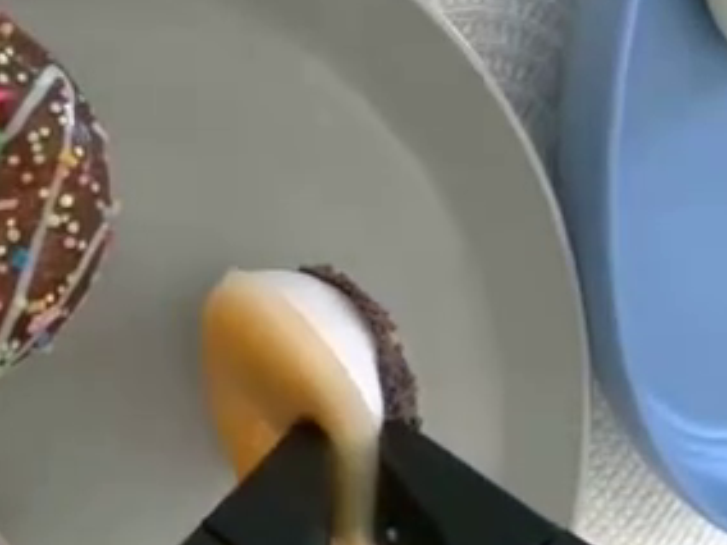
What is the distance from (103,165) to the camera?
114mm

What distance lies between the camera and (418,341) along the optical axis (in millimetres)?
167

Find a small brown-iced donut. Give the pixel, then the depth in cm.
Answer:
[303, 364], 10.2 cm

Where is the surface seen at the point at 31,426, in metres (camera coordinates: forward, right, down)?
(0.122, -0.051, 0.024)

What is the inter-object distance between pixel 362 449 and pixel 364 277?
0.064 m

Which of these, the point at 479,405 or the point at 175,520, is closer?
the point at 175,520

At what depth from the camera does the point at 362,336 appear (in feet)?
0.357

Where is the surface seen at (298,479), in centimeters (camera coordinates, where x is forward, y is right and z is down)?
(8.3, -0.7, 2.1)

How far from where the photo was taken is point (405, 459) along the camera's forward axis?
0.291 feet

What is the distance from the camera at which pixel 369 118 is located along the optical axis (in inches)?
5.95

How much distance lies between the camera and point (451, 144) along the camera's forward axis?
0.161m

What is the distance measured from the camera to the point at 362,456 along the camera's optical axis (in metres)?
0.095

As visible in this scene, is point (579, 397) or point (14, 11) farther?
point (579, 397)

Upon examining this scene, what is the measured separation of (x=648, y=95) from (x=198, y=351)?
11.6cm

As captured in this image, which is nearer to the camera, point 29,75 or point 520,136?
point 29,75

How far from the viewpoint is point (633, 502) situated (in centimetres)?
22.5

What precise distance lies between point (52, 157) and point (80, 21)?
0.022 metres
